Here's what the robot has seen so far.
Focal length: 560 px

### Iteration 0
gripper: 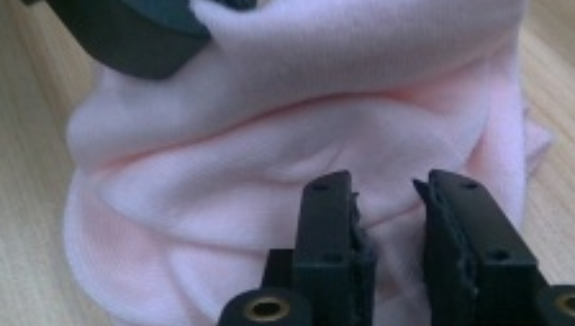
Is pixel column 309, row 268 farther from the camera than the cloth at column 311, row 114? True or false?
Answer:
false
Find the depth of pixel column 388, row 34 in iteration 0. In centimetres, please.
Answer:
8.4 cm

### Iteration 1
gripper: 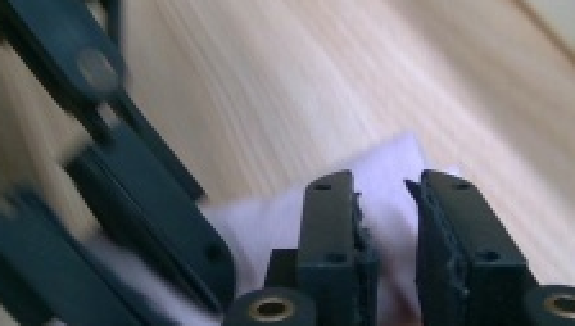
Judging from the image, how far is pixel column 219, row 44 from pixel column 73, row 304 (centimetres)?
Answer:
11.0 cm
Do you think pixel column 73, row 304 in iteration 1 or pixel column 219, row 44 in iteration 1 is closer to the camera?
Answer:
pixel column 73, row 304 in iteration 1

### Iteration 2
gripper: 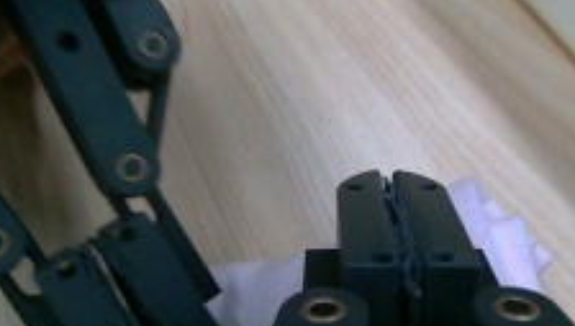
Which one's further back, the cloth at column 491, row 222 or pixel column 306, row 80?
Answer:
pixel column 306, row 80
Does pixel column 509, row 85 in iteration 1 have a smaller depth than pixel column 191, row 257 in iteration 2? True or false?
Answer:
false
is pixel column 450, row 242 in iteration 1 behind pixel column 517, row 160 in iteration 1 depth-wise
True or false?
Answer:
false
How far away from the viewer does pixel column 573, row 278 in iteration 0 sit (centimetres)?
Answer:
11.5 cm
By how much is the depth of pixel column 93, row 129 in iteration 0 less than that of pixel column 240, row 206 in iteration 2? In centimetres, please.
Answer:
6.1 cm
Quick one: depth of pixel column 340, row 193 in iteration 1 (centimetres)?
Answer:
9.2 cm
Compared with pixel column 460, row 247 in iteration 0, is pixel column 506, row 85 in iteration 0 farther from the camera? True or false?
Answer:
true
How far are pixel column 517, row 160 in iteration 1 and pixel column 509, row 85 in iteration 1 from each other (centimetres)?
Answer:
2.9 cm
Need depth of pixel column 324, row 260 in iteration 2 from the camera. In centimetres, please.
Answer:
8.5 cm
